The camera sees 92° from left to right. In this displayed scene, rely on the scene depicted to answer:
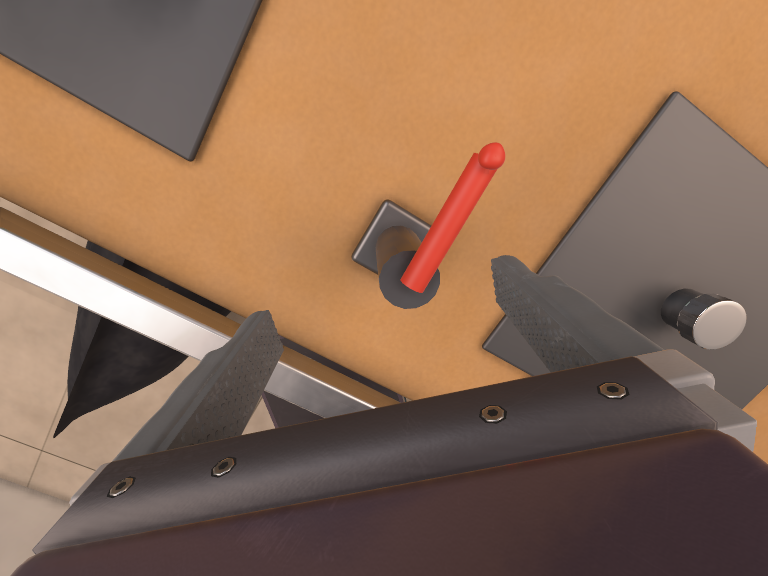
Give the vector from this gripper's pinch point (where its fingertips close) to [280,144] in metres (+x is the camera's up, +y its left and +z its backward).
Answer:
(0.140, 0.094, -0.152)

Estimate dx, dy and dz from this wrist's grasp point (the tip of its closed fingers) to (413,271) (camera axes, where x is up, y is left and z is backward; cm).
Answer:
(2.0, -2.0, -5.7)

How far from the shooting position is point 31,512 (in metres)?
1.37

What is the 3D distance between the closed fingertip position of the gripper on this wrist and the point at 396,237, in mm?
128

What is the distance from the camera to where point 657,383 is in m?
0.06

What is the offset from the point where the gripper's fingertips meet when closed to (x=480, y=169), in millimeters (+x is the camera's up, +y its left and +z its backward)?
(80, -58, -36)

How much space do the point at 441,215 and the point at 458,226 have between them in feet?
0.04

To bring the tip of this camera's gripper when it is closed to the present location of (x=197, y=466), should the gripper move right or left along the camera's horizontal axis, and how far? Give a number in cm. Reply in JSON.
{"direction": "left", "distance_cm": 3.5}

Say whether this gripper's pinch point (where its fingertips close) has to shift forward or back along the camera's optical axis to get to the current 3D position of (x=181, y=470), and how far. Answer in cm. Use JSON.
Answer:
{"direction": "back", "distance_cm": 11.4}

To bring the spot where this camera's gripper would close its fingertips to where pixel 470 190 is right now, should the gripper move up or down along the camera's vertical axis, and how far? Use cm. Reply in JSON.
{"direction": "up", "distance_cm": 6.8}

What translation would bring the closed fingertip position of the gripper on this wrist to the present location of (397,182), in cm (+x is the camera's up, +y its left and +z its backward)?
(11.0, -1.3, -16.8)

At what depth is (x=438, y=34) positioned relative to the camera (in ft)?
1.04

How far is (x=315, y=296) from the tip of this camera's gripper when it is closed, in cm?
21.3

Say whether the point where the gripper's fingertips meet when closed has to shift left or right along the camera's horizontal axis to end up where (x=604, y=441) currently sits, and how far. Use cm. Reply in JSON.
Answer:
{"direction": "right", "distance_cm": 3.3}

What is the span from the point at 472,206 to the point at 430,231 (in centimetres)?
3.0

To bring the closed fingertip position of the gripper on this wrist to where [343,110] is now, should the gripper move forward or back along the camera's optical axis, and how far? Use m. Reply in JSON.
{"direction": "forward", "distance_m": 0.146}

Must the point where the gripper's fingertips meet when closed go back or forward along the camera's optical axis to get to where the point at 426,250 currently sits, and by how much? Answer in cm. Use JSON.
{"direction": "forward", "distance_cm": 5.2}

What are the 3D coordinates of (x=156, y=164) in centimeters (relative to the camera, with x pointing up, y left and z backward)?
(11.3, 20.8, -33.9)

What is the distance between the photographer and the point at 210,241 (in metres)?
0.36

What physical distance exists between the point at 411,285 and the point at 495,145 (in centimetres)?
9.7
